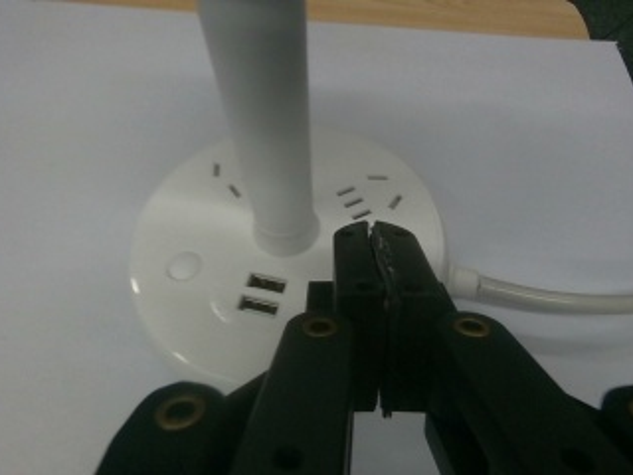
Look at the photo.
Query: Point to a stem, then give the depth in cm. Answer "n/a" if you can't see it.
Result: column 258, row 109, 10.6 centimeters
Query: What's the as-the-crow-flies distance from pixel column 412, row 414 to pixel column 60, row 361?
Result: approx 13.4 centimeters
